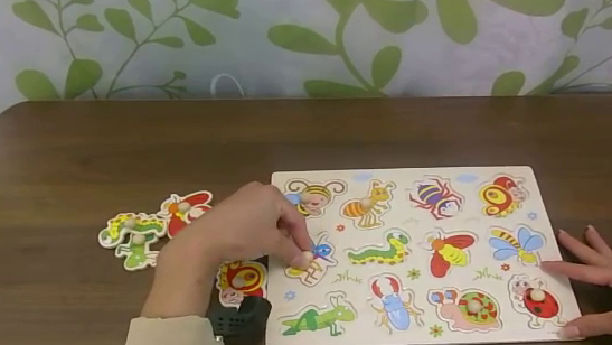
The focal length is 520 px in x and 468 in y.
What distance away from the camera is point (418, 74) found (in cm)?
66.3

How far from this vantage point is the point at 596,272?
0.47 metres

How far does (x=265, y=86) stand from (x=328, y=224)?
24.9 centimetres

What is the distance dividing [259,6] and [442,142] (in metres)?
0.27

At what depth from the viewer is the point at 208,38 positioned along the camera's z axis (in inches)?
25.25

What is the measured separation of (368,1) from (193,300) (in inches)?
15.00

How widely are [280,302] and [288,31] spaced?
1.102ft

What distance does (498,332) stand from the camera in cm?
46.7

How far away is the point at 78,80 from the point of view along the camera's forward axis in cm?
72.2

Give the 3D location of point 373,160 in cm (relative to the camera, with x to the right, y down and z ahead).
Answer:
(7.8, -1.5, 60.8)

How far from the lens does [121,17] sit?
2.059 feet

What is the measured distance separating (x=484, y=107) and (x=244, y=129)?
12.17 inches

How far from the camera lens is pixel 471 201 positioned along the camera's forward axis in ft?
1.86

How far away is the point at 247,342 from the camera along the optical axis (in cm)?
47.4

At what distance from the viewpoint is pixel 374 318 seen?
484 mm

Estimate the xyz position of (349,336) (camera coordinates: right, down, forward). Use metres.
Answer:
(0.040, 0.168, 0.473)

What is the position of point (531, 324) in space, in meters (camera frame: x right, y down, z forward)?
(0.211, 0.158, 0.470)
